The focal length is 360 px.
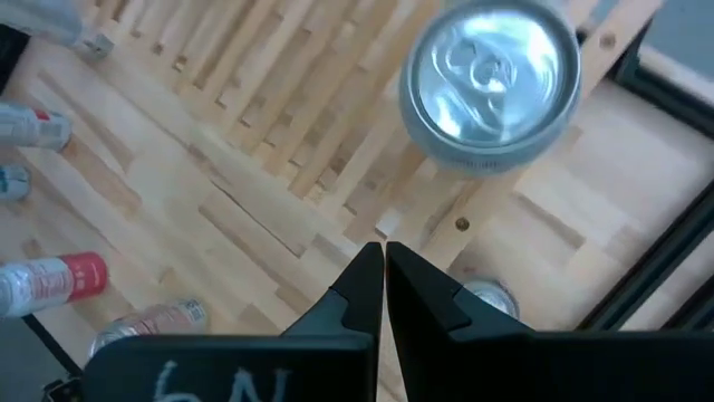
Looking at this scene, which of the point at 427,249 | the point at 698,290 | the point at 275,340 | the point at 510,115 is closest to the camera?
the point at 275,340

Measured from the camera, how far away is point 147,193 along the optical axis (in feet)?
1.674

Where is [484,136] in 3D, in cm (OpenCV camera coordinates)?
(4.4, -2.1, 12.2)

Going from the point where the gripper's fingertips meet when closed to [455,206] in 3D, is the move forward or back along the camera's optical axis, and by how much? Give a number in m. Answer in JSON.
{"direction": "forward", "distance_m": 0.131}

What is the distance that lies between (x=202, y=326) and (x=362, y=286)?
1.535 feet

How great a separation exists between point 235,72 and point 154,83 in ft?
0.983

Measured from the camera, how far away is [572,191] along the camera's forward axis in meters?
0.369

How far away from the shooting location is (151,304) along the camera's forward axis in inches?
20.05

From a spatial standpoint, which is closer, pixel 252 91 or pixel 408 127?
pixel 408 127

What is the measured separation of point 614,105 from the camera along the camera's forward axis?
0.358 meters

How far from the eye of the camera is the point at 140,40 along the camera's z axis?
0.308 m

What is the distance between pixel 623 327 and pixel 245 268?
42.3 centimetres

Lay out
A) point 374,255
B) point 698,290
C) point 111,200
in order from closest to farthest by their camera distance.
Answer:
point 374,255
point 698,290
point 111,200

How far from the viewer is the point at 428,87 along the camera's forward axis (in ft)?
0.409

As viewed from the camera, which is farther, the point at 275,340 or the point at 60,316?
the point at 60,316

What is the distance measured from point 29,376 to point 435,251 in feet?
2.301

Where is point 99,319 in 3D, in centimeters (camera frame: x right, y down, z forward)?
(-37.9, 18.1, 53.3)

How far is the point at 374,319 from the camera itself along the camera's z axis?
0.063 m

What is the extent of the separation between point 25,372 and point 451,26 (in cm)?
79.1

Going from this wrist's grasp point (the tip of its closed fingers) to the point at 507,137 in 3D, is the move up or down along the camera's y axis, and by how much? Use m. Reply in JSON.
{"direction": "up", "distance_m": 0.039}

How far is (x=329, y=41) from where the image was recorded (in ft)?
0.865

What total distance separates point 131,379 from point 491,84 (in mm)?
122

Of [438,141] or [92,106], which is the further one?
[92,106]

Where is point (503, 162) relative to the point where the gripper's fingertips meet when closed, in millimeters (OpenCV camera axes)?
(41, -31, 16)

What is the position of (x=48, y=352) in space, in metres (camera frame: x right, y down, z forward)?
(-0.477, 0.240, 0.559)

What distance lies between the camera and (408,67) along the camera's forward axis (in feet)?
0.418

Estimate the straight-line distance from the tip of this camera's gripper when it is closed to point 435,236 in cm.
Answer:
14.2
